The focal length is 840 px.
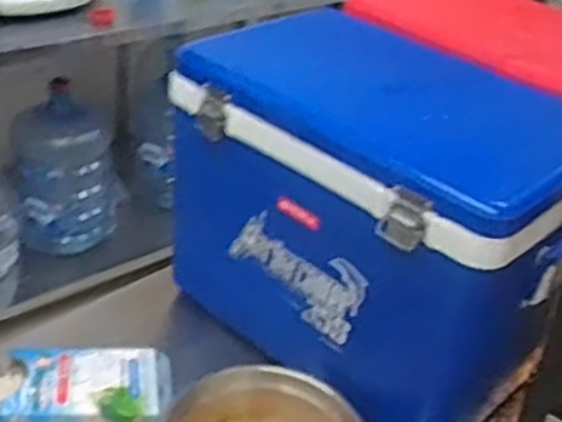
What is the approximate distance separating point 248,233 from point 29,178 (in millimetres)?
1356

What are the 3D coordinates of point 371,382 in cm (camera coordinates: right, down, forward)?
(10.7, 20.3, 101.1)

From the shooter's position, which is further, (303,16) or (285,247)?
(303,16)

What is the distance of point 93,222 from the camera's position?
241.0 cm

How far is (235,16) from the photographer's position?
232.2cm

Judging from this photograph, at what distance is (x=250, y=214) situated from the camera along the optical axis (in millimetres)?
1053

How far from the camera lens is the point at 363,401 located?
3.378 feet

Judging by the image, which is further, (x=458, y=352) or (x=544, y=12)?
(x=544, y=12)

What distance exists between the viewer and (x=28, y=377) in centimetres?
102.8

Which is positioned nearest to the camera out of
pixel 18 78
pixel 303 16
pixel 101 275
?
pixel 303 16

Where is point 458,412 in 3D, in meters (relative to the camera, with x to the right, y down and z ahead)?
(0.211, 0.239, 1.012)

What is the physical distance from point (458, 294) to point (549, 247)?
0.361 ft

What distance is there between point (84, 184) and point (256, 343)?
1324 millimetres

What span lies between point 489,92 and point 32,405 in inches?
26.50

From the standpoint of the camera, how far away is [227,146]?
1.03 meters

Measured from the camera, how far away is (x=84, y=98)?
2350 millimetres

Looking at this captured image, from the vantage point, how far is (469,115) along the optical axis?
3.406ft

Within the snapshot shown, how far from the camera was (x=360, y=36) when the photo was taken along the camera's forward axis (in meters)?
1.14

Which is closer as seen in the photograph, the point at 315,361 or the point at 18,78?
the point at 315,361

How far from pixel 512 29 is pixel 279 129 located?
1.948ft

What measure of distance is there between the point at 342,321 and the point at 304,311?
0.06 m

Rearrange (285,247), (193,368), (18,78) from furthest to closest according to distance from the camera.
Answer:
(18,78)
(193,368)
(285,247)

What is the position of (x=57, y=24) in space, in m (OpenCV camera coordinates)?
(-0.548, -0.456, 2.029)
